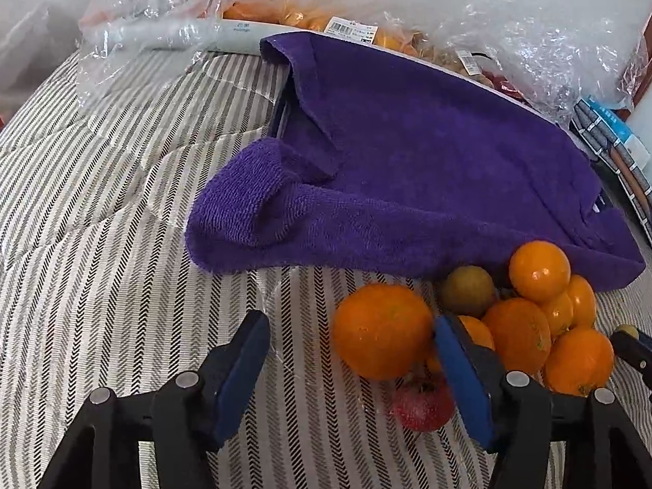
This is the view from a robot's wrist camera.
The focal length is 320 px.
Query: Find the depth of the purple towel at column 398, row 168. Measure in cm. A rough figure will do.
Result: 21 centimeters
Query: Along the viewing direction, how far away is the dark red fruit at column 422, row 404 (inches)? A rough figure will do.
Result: 4 inches
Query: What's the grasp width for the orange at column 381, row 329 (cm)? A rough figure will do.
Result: 4 centimeters
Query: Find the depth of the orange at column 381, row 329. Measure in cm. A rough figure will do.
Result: 11 centimeters
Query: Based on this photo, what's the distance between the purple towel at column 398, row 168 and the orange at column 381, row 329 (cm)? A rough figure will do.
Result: 13 centimeters
